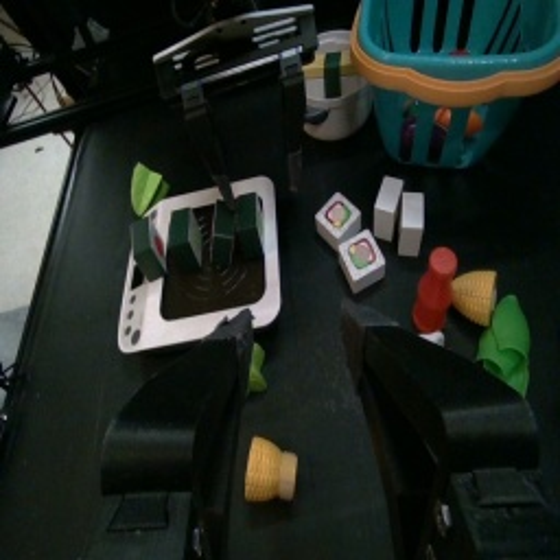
The distance between the lens and the spot at pixel (x=289, y=252) is 39.9 cm.
The camera's distance to the spot at pixel (x=121, y=160) comes out to 52.9 cm.
From the spot at pixel (x=362, y=156) to the spot at pixel (x=121, y=160) it is 36.2 cm.
